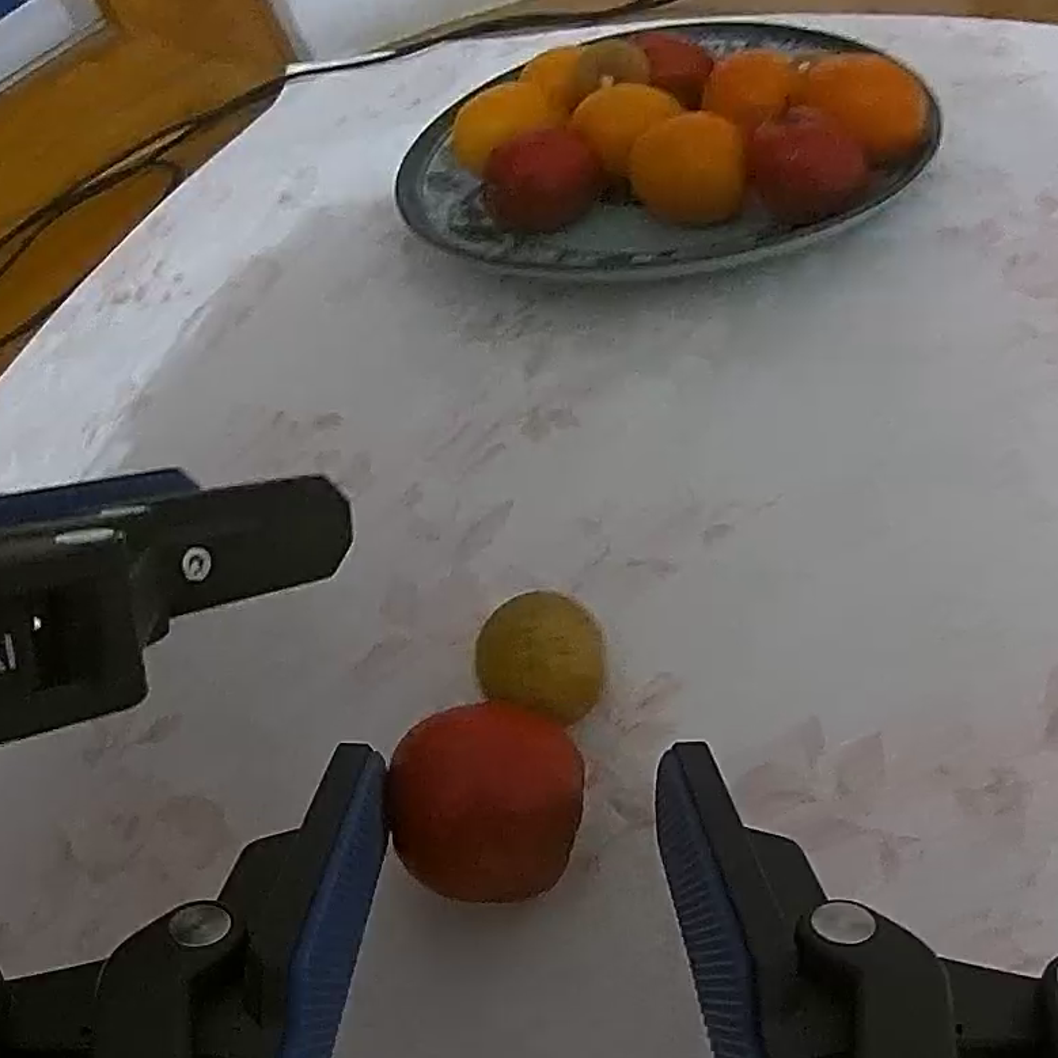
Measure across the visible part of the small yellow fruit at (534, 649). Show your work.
Physical size ≈ 2.1 cm
Edge pixels: (481, 632), (605, 673)
Size in pixels = √((605 − 481)² + (673 − 632)²) = 131 px
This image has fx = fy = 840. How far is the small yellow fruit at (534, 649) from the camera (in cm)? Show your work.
Depth = focal length × physical size / size in pixels = 840 × 2.1 / 131 = 13.5 cm
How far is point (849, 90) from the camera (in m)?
0.191
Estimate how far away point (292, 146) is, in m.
0.351
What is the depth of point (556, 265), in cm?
21.5
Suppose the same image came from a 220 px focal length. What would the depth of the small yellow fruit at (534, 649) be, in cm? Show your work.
Depth = focal length × physical size / size in pixels = 220 × 2.1 / 131 = 3.5 cm
